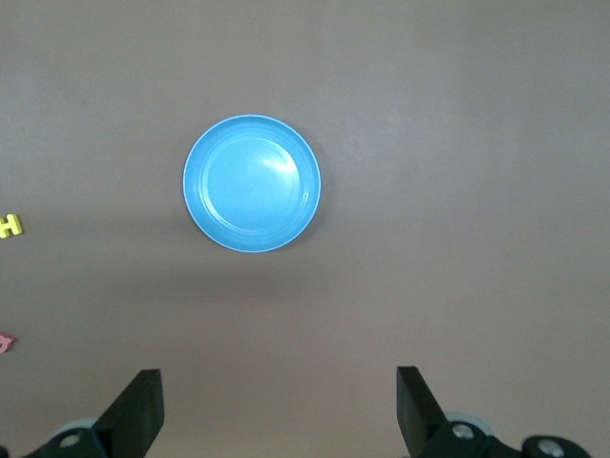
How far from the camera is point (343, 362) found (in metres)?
0.627

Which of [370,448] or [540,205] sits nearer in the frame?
[540,205]

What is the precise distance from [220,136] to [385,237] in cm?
28.5

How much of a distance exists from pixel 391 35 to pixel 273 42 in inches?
6.72

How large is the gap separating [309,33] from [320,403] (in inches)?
22.25

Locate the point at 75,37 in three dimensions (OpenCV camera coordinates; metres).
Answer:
(-0.329, -0.274, 0.566)

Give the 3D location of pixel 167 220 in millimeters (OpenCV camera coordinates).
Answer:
(-208, -12, 600)

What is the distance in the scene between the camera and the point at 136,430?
0.125m

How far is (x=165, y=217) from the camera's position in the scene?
0.600 m

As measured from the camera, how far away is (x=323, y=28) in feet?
1.862

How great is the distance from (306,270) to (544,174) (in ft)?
1.275

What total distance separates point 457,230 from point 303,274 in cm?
24.3

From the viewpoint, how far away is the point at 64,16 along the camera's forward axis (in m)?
0.562

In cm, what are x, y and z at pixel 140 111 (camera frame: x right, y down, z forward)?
(-24.1, -17.2, 58.1)

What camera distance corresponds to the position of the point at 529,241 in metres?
0.607

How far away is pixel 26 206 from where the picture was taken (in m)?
0.596

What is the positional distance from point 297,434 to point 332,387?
0.324 ft

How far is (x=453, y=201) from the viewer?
1.963 feet

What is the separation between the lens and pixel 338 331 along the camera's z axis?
621mm

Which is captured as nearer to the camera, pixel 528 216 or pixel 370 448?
pixel 528 216
